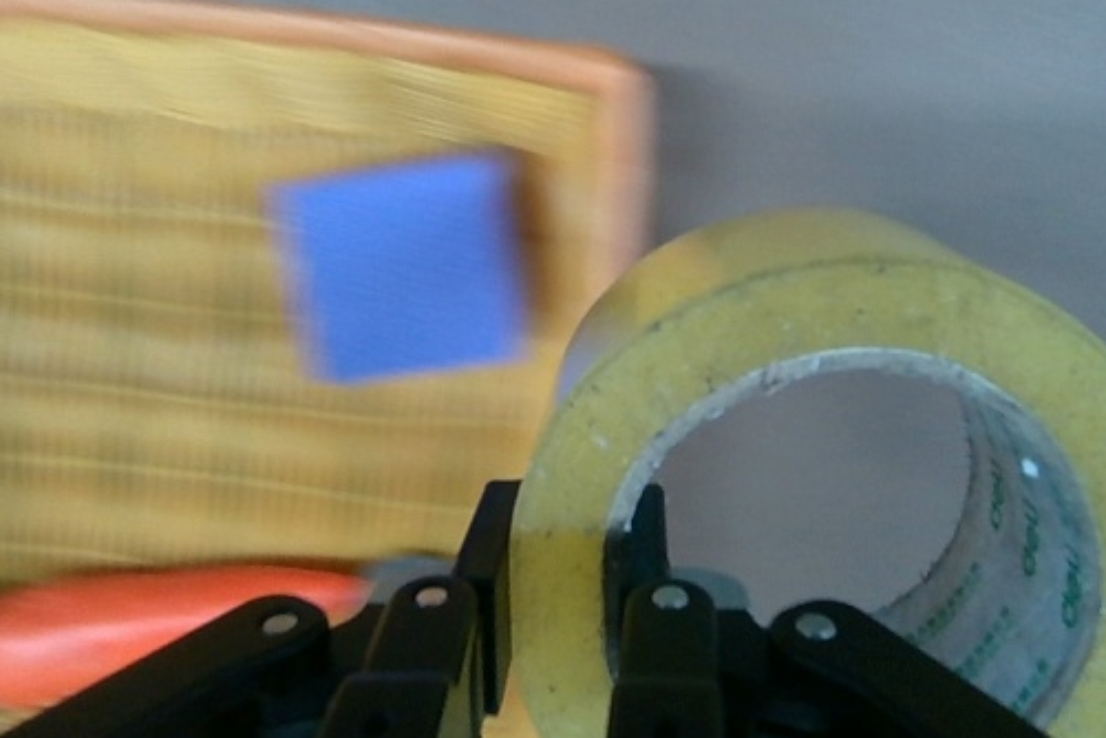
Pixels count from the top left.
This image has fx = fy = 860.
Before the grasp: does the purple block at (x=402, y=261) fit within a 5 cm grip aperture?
no
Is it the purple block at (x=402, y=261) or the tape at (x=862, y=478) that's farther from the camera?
tape
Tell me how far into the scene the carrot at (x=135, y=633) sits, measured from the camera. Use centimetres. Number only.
30.7
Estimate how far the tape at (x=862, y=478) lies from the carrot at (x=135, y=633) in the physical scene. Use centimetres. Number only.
27.5
